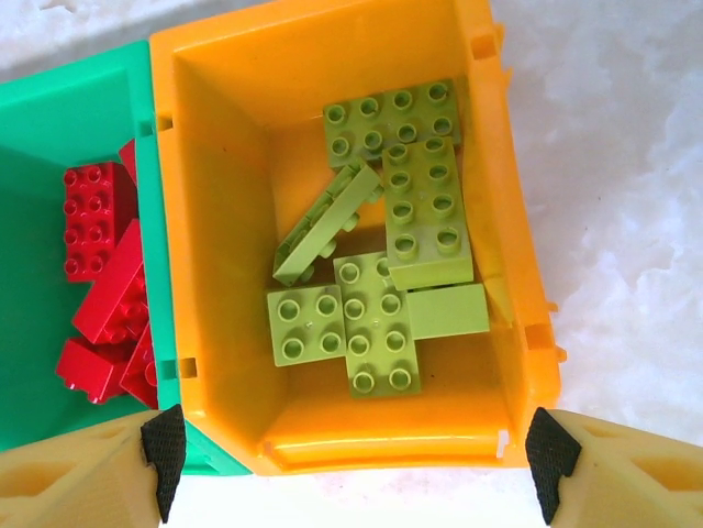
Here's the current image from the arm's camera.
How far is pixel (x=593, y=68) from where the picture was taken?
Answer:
about 7.6 in
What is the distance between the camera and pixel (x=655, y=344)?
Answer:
about 7.3 in
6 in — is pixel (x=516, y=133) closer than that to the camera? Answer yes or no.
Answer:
no
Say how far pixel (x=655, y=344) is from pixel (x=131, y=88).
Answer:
about 9.4 in
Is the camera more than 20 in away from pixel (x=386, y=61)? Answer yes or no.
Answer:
no
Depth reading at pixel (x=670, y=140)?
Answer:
about 7.3 in
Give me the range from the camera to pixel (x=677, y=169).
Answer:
about 7.3 in
